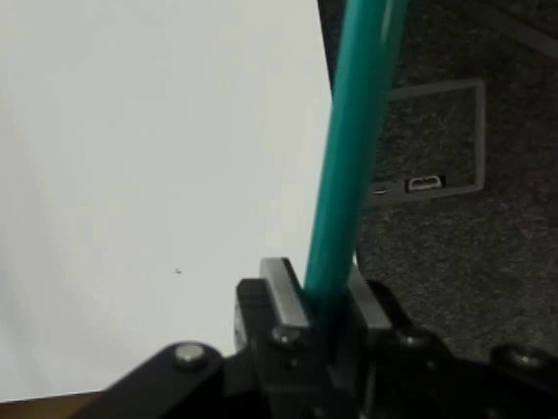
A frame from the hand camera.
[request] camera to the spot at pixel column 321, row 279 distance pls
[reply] 15.1 cm
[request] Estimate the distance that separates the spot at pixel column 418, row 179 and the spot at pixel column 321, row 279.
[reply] 110.7 cm
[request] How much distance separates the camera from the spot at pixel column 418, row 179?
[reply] 123.3 cm
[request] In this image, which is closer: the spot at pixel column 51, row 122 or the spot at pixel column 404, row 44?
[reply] the spot at pixel column 51, row 122
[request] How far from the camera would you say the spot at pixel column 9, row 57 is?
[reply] 33.1 cm
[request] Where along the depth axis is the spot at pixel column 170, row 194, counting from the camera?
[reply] 37.5 cm
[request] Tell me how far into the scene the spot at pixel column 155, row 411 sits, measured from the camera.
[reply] 10.4 cm
